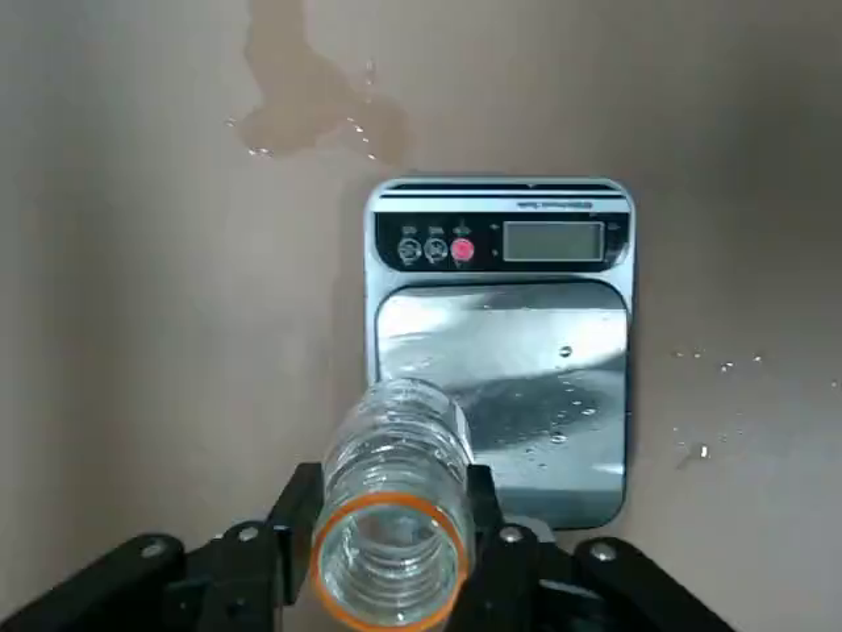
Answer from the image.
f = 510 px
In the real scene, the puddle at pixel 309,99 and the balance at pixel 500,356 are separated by 0.181m, point to point.
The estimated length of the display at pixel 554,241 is 0.054m.
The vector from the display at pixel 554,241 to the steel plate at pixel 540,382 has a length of 0.077m.
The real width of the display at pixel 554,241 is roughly 0.021m.
